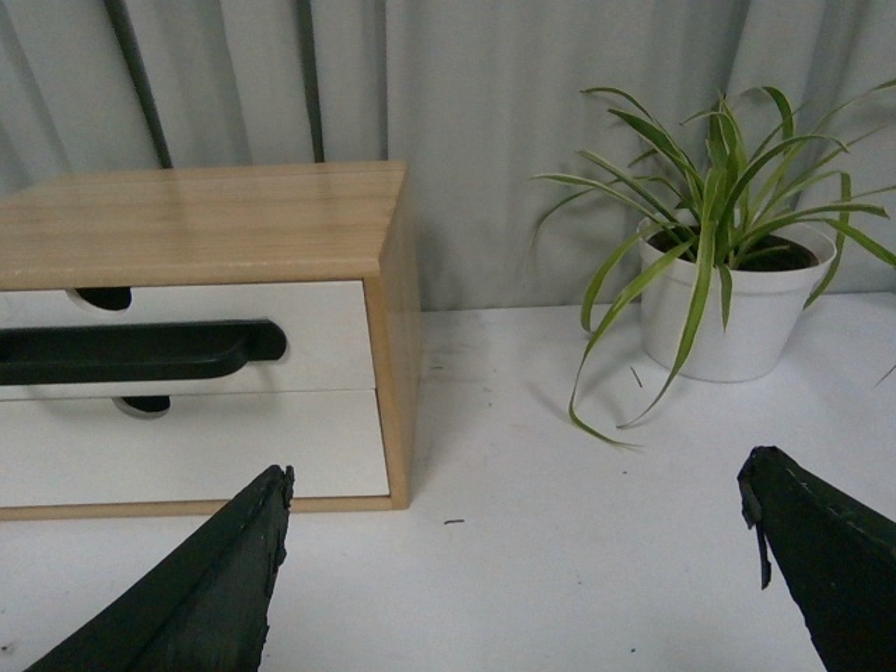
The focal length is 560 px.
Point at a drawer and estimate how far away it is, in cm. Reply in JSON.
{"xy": [73, 451], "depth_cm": 41.5}
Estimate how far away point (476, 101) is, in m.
0.59
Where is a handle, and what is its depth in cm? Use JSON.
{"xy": [185, 350], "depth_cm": 34.2}
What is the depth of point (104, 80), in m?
0.56
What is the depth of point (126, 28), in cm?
55.0
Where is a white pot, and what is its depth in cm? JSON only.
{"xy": [745, 350], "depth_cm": 55.8}
